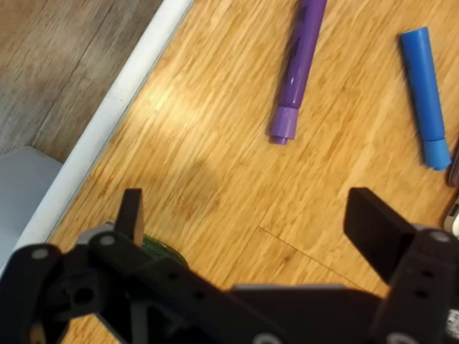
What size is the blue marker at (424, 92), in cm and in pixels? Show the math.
Physical span ≈ 12.0 cm
Opposite edges: (413, 30), (438, 170)
Apparent span = √((438 − 413)² + (170 − 30)²) = 142 px
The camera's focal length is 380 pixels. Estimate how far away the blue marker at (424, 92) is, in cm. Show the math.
Distance from the camera = focal length × physical span / apparent span = 380 × 12.0 / 142 = 32.1 cm
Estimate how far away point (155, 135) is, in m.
0.282
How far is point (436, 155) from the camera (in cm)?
32.0
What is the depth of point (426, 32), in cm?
29.6
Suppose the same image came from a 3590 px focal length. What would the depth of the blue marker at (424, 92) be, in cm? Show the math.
Distance from the camera = focal length × physical span / apparent span = 3590 × 12.0 / 142 = 303.4 cm
